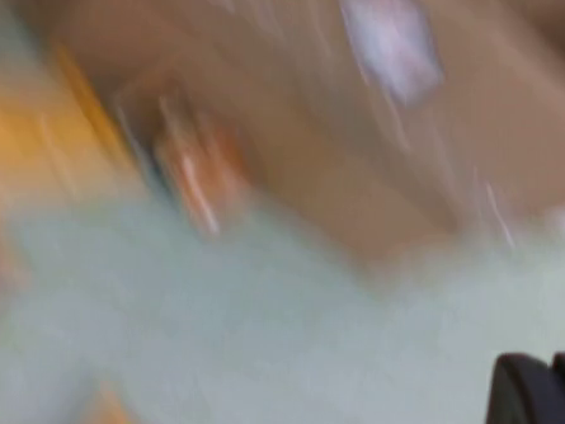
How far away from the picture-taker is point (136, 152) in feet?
1.377

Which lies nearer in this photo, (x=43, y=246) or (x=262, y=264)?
(x=43, y=246)

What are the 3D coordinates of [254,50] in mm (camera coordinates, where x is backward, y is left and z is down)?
(-339, 12, -72)

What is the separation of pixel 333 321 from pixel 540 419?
0.356m

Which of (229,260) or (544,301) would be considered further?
(544,301)

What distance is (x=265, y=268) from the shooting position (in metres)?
0.437

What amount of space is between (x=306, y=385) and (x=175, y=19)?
0.204 meters

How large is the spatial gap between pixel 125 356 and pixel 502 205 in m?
0.193

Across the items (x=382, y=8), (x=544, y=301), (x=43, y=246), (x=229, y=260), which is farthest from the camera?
(x=544, y=301)

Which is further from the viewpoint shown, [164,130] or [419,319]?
[419,319]

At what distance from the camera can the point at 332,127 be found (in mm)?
363

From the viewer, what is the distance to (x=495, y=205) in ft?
1.246

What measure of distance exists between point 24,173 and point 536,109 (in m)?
0.232

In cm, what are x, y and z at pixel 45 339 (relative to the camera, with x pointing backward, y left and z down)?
(-33.8, 10.5, 5.7)

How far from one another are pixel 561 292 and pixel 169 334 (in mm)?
355

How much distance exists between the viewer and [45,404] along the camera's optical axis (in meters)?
0.324

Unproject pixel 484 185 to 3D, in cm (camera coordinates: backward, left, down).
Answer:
(-37.2, -9.5, -1.2)

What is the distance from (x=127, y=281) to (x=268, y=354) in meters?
0.086

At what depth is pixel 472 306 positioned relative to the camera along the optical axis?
1.757 feet

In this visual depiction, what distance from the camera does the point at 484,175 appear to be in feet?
1.200

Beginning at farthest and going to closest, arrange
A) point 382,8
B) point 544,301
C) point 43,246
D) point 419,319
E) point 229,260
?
1. point 544,301
2. point 419,319
3. point 229,260
4. point 43,246
5. point 382,8

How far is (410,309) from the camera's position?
0.495 metres

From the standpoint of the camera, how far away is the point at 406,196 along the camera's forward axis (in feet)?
1.260
